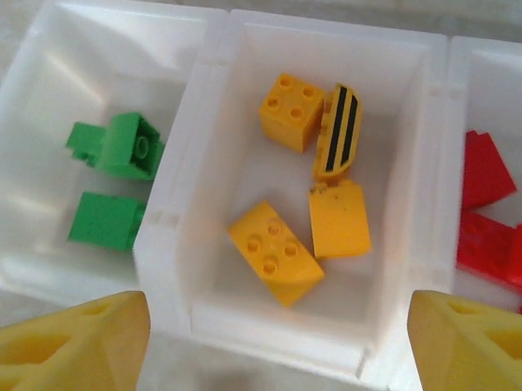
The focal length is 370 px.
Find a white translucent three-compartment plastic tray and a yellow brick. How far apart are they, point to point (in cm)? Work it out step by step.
White translucent three-compartment plastic tray: pixel (195, 68), depth ≈ 20.0 cm
Yellow brick: pixel (290, 112), depth ≈ 22.5 cm
Gap in the image plane ≈ 5.7 cm
Depth gap = 22.5 − 20.0 = 2.5 cm
Total distance = √(gap in the image plane² + depth gap²) = √(5.7² + 2.5²) = 6.2 cm
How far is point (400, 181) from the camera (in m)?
0.195
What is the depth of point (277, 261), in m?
0.218
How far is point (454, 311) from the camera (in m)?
0.077
